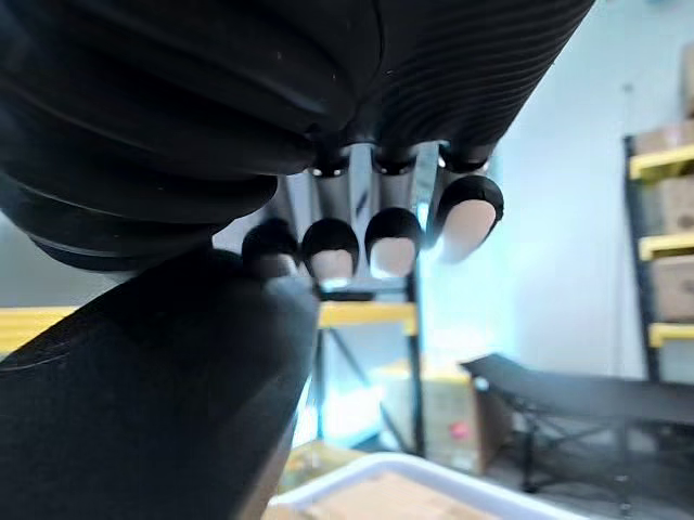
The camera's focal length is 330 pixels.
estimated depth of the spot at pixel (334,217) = 10.9 cm.
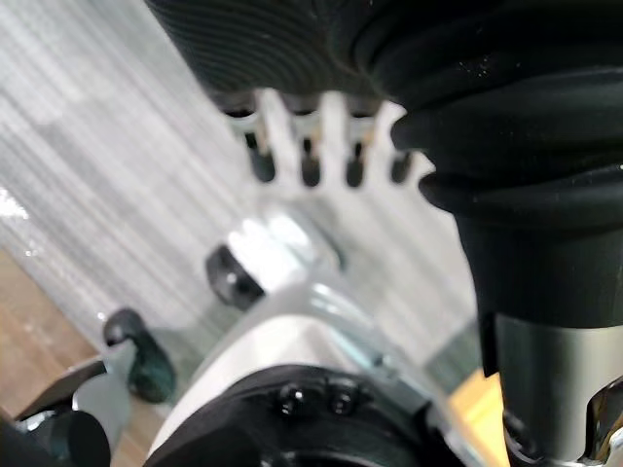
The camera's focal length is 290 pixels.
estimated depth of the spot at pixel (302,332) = 15.1 cm.
